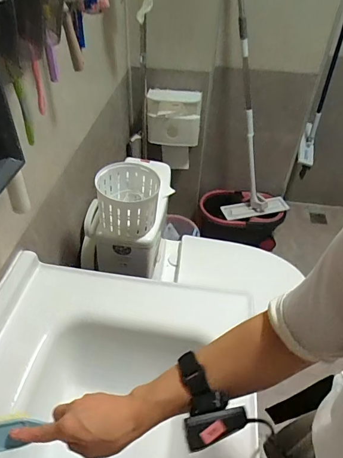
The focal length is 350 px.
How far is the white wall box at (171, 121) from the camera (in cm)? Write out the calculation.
Edge pixels: (174, 90), (174, 146)
Physical size: about 24.3 cm
Apparent size = 146 - 90 = 56 px
Distance = focal length * physical size / apparent size = 350 * 24.3 / 56 = 151.9 cm
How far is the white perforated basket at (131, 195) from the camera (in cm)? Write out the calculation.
Edge pixels: (128, 162), (128, 238)
Physical size: about 19.4 cm
Apparent size = 238 - 162 = 76 px
Distance = focal length * physical size / apparent size = 350 * 19.4 / 76 = 89.3 cm
